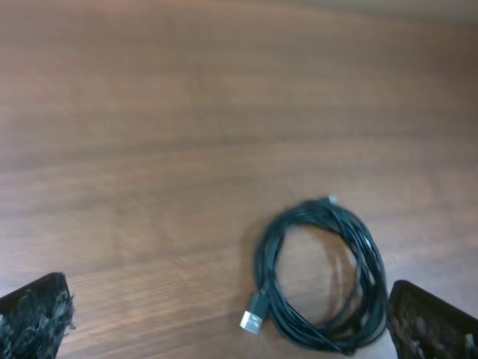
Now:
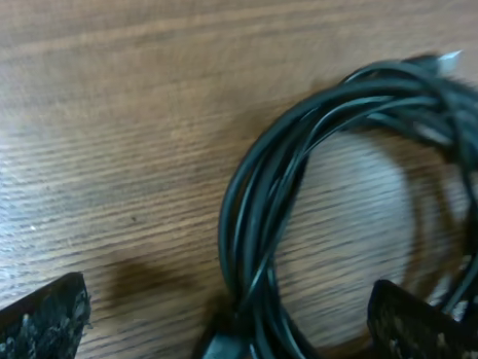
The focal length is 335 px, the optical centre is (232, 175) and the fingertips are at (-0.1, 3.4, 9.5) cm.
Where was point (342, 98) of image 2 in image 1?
[295, 212]
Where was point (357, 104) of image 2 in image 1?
[301, 214]
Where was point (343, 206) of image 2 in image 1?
[301, 257]
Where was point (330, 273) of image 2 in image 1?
[299, 286]
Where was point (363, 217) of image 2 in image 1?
[310, 262]
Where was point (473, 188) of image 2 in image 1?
[352, 249]
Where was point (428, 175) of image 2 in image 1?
[336, 246]
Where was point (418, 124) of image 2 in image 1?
[327, 223]
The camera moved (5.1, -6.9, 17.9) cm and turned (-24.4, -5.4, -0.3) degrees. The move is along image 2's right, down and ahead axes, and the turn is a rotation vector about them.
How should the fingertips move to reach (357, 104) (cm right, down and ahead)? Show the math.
Match in image 1: (301, 214)
Lens distortion: small, but the parallax is too slight for a reliable depth
Depth ≈ 11.9 cm
Right of the camera = (x - centre x) × depth / focal length = (357 - 232) × 11.9 / 335 = 4.4 cm
Down from the camera = (y - centre y) × depth / focal length = (104 - 175) × 11.9 / 335 = -2.5 cm
From the fingertips = (right, down, depth) - fingertips = (4.4, -2.5, 11.9) - (-0.1, 3.4, 9.5) = (4.5, -5.9, 2.4) cm
Between the fingers? no
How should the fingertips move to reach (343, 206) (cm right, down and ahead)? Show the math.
Match in image 1: (301, 257)
Lens distortion: small
With the camera's turn undone = (301, 257) rotated by (24.4, 5.4, 0.3) degrees = (334, 113)
Parallax in y = 113 - 206 = -93 px
Pixels from centre = 113 - 175 = -62 px
Depth = (focal length × move down - pixels from centre × move ahead) / parallax = (335 × (-6.9) - (-62) × 17.9) / (-93) = (-2311.5 - (-1109.8)) / (-93) = -1201.7 / (-93) = 12.9 cm
Right of the camera = (x - centre x) × depth / focal length = (343 - 232) × 12.9 / 335 = 4.3 cm
Down from the camera = (y - centre y) × depth / focal length = (206 - 175) × 12.9 / 335 = 1.2 cm
From the fingertips = (right, down, depth) - fingertips = (4.3, 1.2, 12.9) - (-0.1, 3.4, 9.5) = (4.4, -2.2, 3.4) cm
Between the fingers? no
